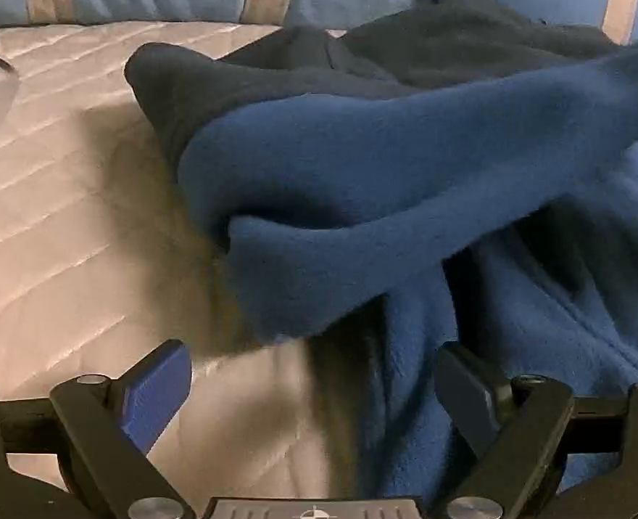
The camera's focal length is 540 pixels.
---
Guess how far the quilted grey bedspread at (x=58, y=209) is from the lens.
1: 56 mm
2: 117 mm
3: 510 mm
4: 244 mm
4: 244 mm
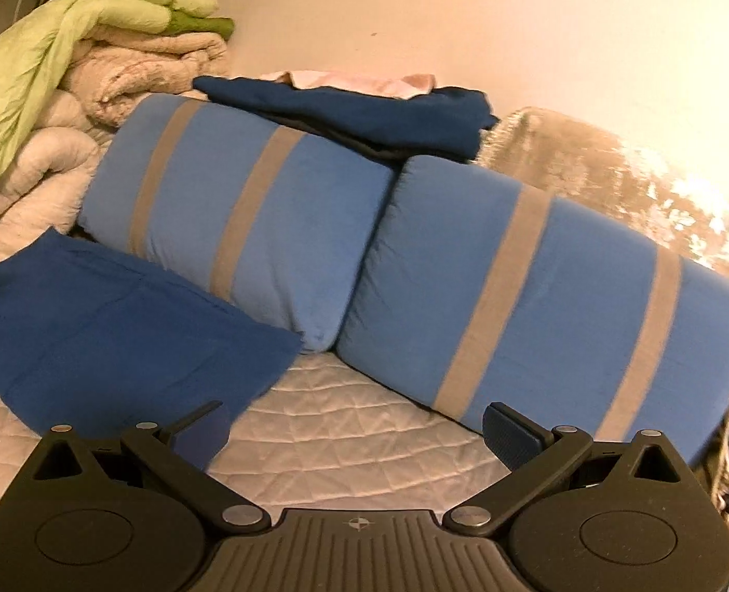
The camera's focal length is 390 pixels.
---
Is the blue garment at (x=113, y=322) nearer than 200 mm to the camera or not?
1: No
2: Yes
1: No
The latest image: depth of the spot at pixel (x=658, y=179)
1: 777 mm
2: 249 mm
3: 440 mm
3: 440 mm
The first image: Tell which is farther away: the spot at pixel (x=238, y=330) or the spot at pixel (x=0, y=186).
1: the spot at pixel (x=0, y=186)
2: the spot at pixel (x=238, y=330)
1: the spot at pixel (x=0, y=186)
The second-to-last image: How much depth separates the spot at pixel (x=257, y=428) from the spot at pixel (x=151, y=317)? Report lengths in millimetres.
28 mm
